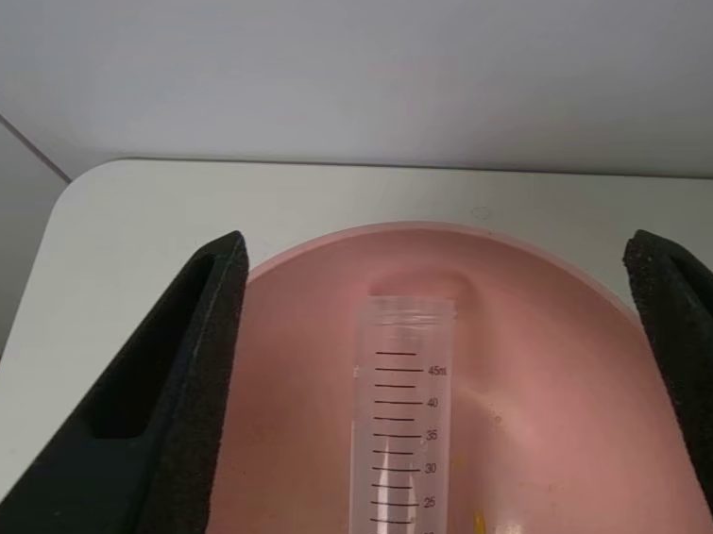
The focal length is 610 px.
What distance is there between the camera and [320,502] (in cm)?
20.9

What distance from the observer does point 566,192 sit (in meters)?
0.25

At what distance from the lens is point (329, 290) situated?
7.42 inches

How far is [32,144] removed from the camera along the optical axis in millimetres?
287

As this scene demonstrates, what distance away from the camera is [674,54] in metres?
0.19

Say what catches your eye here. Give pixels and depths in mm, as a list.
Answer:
- emptied test tube (398, 462): 174 mm
- pink bowl (549, 388): 189 mm

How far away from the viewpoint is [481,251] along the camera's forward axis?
17.4 cm

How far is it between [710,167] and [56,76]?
0.26 metres

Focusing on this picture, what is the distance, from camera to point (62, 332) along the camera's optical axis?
262mm

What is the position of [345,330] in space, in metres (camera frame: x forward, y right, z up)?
(0.201, -0.003, -0.021)

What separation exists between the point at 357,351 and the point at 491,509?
0.238 ft

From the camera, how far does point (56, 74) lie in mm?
234

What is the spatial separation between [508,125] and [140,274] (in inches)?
6.51

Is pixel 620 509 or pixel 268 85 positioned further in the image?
pixel 268 85

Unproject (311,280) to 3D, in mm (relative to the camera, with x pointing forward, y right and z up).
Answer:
(183, -13, -4)

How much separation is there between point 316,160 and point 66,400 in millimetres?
143

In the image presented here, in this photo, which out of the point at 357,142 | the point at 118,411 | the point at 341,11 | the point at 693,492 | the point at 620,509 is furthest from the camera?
the point at 357,142

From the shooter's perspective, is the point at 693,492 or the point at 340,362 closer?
the point at 693,492
